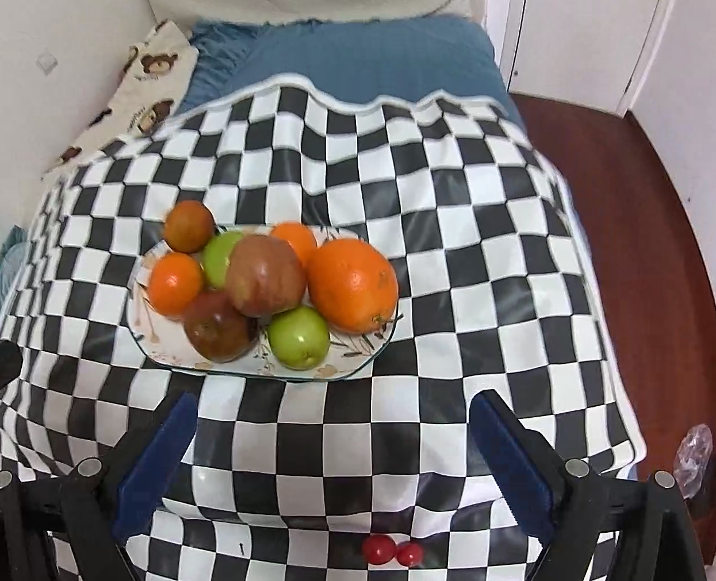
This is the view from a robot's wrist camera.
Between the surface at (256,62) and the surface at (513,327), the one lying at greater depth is the surface at (256,62).
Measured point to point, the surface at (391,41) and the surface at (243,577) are 1649mm apart.
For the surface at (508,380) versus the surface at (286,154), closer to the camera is the surface at (508,380).
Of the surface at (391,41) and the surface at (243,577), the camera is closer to the surface at (243,577).
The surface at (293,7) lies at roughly 1300mm from the camera.
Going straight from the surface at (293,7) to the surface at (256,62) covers 512mm.
